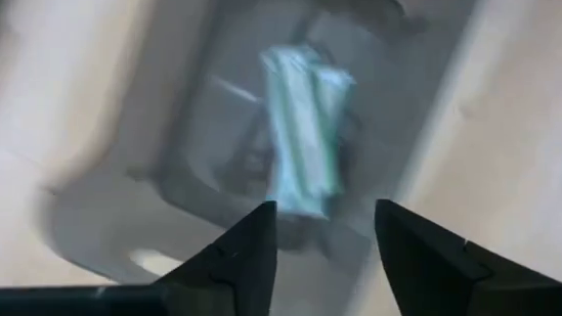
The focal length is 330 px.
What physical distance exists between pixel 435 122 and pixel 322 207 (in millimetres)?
88

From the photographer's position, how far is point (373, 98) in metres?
0.205

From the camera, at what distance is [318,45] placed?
0.205 meters

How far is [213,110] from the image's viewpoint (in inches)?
8.44

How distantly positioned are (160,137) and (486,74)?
210mm

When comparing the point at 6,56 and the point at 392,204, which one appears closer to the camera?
the point at 392,204

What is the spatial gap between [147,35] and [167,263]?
150mm

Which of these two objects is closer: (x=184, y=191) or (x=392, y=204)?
(x=392, y=204)

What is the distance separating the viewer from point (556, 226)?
0.659 ft

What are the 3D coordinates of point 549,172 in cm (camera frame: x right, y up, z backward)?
(16.8, -0.9, -19.9)

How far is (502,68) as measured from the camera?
19.7 centimetres

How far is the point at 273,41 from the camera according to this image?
0.207 metres

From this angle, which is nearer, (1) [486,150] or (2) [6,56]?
(1) [486,150]

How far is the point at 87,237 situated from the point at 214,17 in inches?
6.67

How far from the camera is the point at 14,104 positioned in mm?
225

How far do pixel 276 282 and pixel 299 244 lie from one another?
3.0 cm

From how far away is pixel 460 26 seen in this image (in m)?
0.197

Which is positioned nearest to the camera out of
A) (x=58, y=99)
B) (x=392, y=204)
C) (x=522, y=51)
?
(x=392, y=204)

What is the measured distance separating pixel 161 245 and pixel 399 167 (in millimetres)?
165

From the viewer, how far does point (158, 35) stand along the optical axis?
0.213m

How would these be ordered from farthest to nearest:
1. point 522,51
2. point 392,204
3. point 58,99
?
point 58,99 → point 522,51 → point 392,204

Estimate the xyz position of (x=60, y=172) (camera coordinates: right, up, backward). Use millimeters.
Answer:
(-147, -10, -226)

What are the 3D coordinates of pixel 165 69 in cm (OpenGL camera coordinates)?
(-7.4, 5.7, -21.4)
